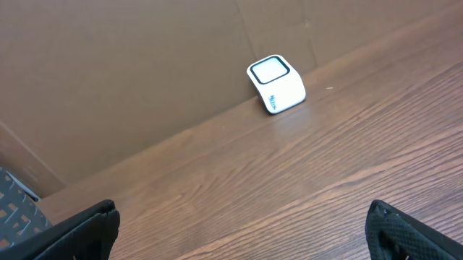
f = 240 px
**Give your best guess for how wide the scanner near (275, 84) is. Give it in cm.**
That'd be about 9.3 centimeters.

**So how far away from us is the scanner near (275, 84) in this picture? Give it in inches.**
That's 19.1 inches.

